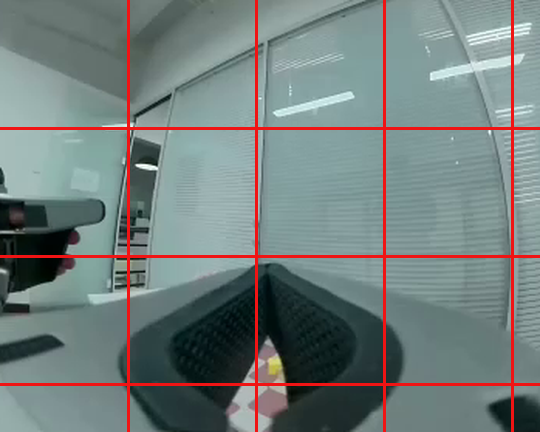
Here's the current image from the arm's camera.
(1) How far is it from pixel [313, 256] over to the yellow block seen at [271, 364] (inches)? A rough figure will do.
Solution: 22 in
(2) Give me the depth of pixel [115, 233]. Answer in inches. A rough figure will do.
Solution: 94 in
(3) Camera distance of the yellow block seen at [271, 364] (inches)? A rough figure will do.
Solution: 24 in
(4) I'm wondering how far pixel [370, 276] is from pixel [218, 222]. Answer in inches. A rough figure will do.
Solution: 35 in
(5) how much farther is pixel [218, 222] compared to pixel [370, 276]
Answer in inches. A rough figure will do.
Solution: 20 in
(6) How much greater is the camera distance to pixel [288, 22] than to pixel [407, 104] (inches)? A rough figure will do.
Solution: 13 in
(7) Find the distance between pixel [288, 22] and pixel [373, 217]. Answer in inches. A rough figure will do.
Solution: 51 in
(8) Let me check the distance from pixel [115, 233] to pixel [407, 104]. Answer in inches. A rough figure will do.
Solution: 113 in
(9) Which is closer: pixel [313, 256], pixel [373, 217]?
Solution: pixel [373, 217]
